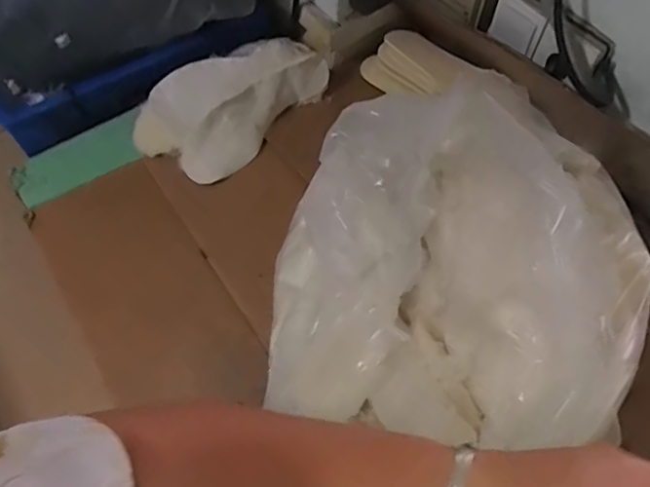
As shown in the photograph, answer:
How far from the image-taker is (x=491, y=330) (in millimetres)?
546

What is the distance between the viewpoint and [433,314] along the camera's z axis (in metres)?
0.576

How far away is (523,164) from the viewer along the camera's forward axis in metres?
0.522

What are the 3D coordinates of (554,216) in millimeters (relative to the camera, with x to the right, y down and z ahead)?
(205, -24, 489)

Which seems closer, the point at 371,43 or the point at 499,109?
the point at 499,109

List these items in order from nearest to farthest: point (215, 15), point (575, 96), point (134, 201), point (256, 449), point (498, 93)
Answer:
1. point (256, 449)
2. point (498, 93)
3. point (575, 96)
4. point (215, 15)
5. point (134, 201)

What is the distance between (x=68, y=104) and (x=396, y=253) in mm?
608

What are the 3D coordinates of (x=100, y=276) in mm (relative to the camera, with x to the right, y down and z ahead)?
(-489, 71, 1196)

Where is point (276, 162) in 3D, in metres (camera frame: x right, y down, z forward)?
(-0.079, -0.132, 0.891)

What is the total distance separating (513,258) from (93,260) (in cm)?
89.6

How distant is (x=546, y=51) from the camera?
2.596 ft

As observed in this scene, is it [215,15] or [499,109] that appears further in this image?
[215,15]

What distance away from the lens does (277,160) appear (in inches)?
35.07

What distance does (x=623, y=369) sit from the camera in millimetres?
512

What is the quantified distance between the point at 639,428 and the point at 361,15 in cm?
69.4

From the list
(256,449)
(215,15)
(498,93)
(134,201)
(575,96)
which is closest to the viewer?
(256,449)

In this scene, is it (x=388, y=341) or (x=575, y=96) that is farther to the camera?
(x=575, y=96)

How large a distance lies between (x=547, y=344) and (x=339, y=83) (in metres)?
0.581

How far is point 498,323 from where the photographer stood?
1.775 ft

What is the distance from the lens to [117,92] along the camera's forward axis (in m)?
0.906

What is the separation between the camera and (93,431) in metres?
0.296

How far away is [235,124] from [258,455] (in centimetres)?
61.2

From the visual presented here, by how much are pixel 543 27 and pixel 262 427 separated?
0.709 m
